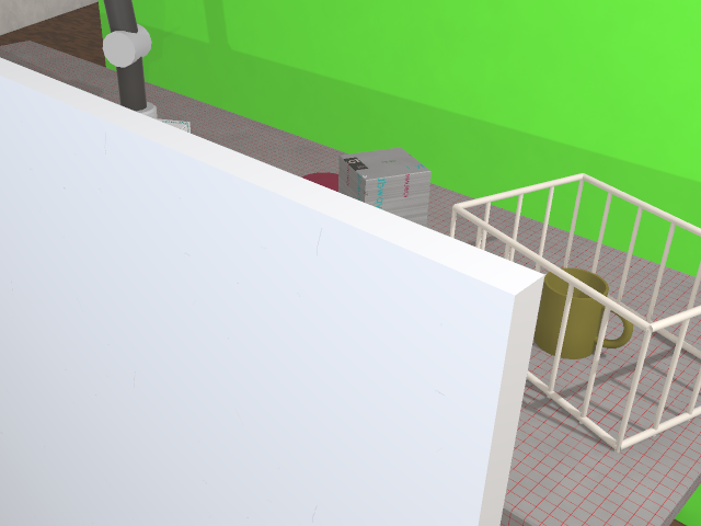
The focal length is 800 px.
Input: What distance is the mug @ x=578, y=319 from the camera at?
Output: 0.89 m
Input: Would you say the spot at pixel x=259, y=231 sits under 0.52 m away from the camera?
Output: yes
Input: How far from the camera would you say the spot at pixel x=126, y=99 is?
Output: 1.50 m
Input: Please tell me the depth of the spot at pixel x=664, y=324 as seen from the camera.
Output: 0.72 m
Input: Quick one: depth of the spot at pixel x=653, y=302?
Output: 0.96 m
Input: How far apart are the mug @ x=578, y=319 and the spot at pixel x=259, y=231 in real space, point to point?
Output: 0.61 m
